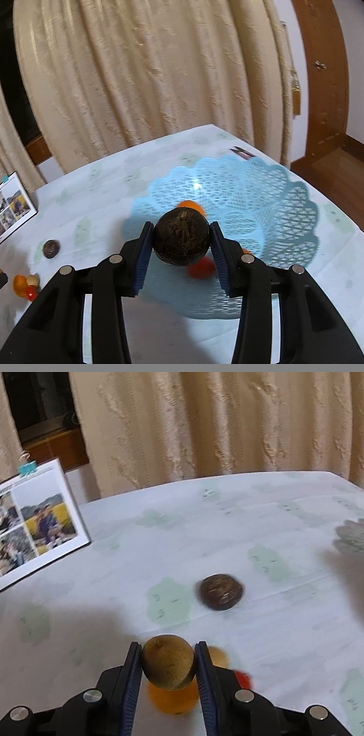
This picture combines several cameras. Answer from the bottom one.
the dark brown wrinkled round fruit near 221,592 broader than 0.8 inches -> yes
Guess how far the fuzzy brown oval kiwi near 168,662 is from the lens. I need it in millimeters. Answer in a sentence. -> The fuzzy brown oval kiwi near 168,662 lies at roughly 105 millimeters from the camera.
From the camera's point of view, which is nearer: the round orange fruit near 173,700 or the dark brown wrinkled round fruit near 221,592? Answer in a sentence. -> Looking at the round orange fruit near 173,700 and the dark brown wrinkled round fruit near 221,592, what sits nearer the lens is the round orange fruit.
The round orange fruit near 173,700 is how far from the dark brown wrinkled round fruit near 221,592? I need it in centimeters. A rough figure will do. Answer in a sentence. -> The vector from the dark brown wrinkled round fruit near 221,592 to the round orange fruit near 173,700 has a length of 11 centimeters.
